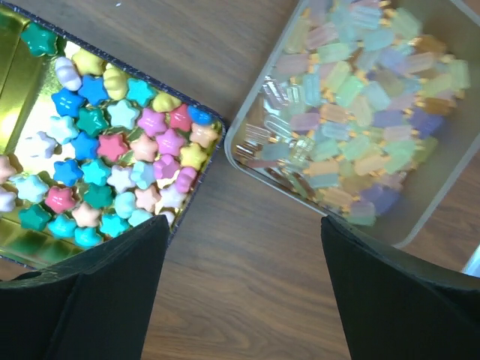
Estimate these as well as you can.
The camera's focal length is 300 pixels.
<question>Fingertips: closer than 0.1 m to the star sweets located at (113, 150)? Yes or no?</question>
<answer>No</answer>
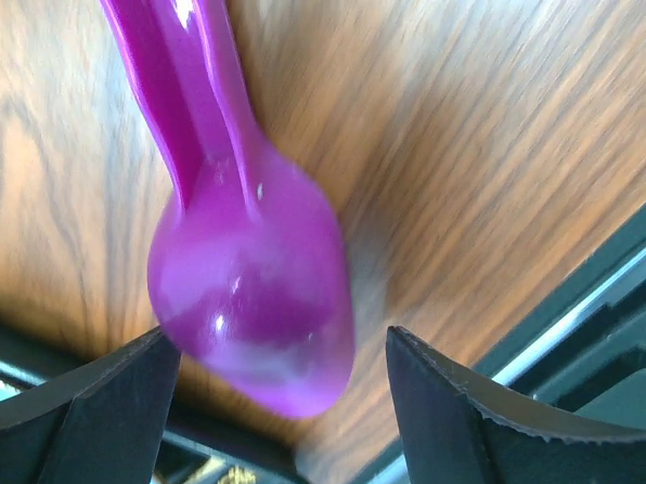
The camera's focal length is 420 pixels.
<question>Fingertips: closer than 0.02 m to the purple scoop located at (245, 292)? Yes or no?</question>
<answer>No</answer>
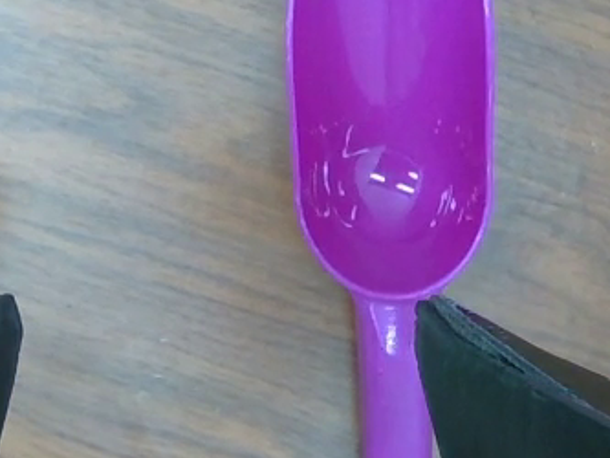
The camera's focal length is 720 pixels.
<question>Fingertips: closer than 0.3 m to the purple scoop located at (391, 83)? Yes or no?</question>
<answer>Yes</answer>
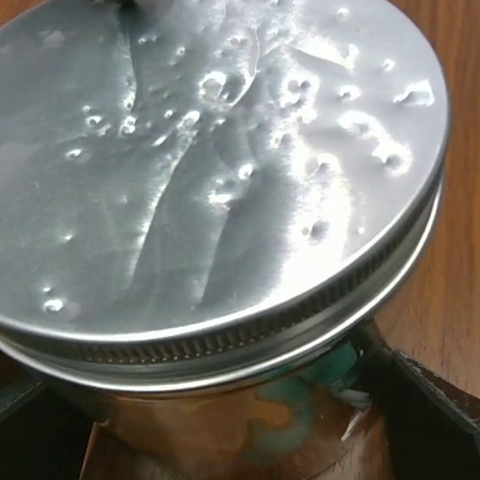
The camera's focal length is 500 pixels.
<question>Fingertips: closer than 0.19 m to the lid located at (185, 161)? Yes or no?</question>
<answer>Yes</answer>
